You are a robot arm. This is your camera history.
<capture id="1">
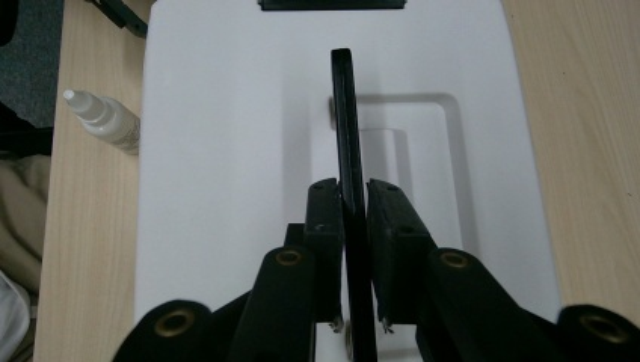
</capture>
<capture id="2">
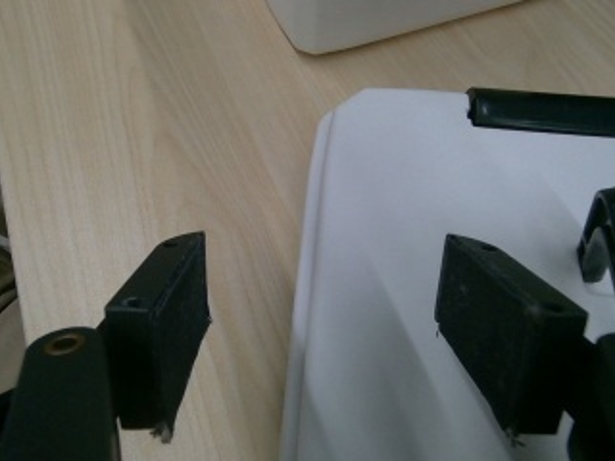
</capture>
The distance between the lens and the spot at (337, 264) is 135 mm.
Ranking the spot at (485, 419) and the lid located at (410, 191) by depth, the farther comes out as the lid located at (410, 191).
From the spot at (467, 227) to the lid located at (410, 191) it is 22 mm.
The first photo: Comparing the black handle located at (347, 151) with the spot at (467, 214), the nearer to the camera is the black handle located at (347, 151).
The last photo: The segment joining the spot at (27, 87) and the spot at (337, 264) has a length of 178 mm.
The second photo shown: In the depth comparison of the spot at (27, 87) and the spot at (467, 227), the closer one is the spot at (467, 227).
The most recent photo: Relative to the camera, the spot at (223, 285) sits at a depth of 158 mm.
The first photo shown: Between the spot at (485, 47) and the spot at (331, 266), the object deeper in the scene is the spot at (485, 47).
